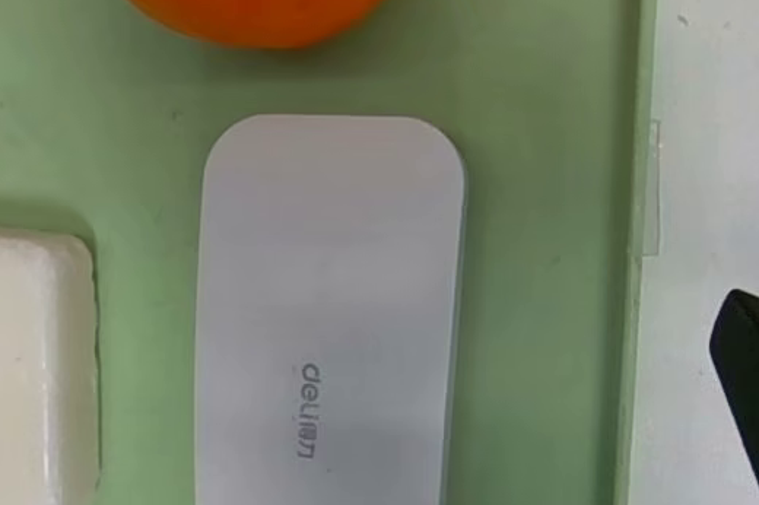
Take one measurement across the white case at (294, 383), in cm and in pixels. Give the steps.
Physical span ≈ 6.1 cm
Edge pixels: (195, 379), (450, 391)
Span in the image = √((450 − 195)² + (391 − 379)²) = 255 px
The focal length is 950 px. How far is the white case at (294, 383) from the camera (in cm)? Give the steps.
Depth = focal length × physical span ÷ span in the image = 950 × 6.1 ÷ 255 = 22.7 cm
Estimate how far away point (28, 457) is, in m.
0.255
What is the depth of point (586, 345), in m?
0.229
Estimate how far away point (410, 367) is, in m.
0.215
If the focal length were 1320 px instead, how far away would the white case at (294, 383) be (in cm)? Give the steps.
Depth = focal length × physical span ÷ span in the image = 1320 × 6.1 ÷ 255 = 31.6 cm
